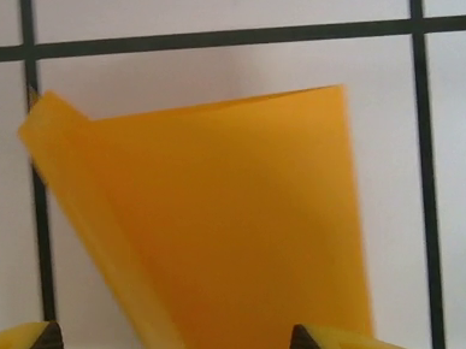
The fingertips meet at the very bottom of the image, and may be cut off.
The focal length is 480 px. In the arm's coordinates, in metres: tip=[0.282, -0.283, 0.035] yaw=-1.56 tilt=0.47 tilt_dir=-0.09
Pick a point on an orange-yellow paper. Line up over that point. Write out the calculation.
Orange-yellow paper: at (213, 211)
Going straight down, the gripper lands at: (170, 306)
Gap right in the picture ≈ 0.010 m
Gap up in the picture ≈ 0.024 m
Picture right, in the arm's axes = (cos(yaw), sin(yaw)) = (cos(-1.56), sin(-1.56)) = (0.011, -1.000)
Picture up, in the arm's axes = (-sin(yaw), cos(yaw)) = (1.000, 0.011)
Move = gap right · picture right + gap up · picture up = 0.010 · (0.011, -1.000) + 0.024 · (1.000, 0.011) = (0.024, -0.010) m
New position = tip + move = (0.282, -0.283) + (0.024, -0.010) = (0.306, -0.293) m
Distance to move = √(0.024² + (-0.010)²) = 0.026 m
Lined up already (within 0.02 m)? 0.026 ≥ 0.02, so no
